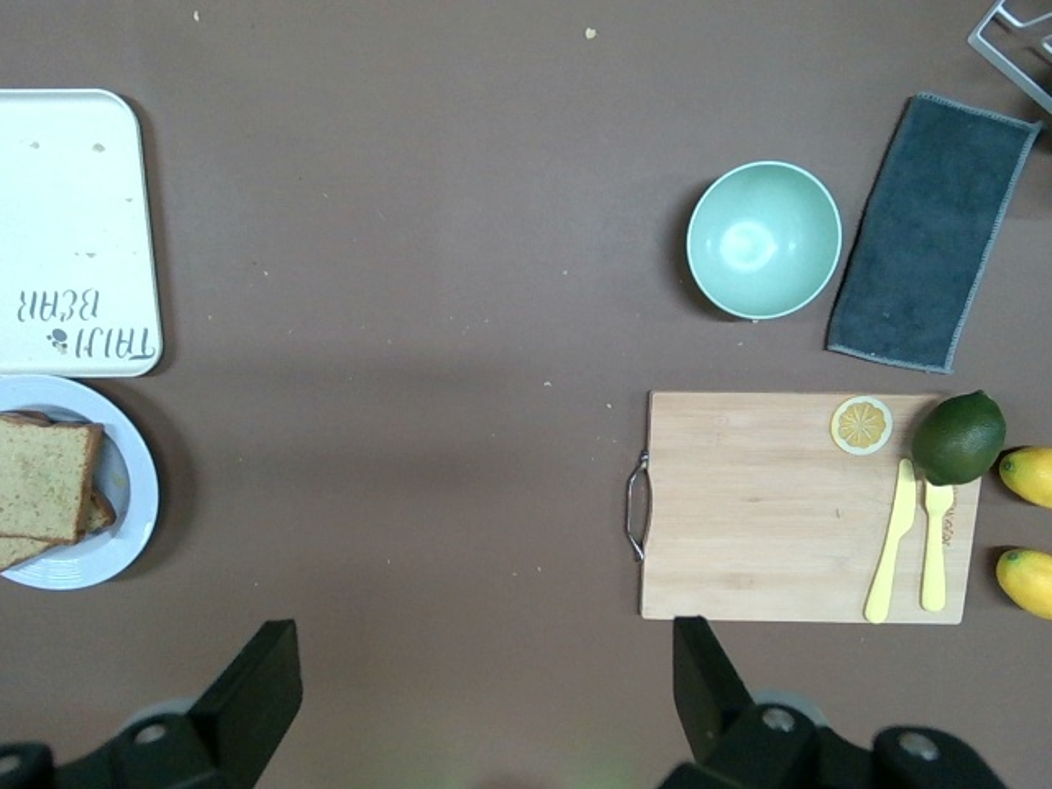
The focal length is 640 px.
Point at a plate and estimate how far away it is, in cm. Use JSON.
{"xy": [125, 475], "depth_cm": 63.0}
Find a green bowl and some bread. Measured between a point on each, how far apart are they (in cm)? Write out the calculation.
Green bowl: pixel (765, 234), depth ≈ 58.4 cm
Bread: pixel (45, 461), depth ≈ 58.5 cm
Gap across the image ≈ 69.9 cm
Depth gap = 58.5 - 58.4 = 0.1 cm
Straight-line distance = √(gap across the image² + depth gap²) = √(69.9² + 0.1²) = 69.9 cm
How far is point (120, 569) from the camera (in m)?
0.63
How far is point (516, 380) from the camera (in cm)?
62.4
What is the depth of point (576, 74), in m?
0.57
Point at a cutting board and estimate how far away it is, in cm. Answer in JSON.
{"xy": [768, 518], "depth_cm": 63.0}
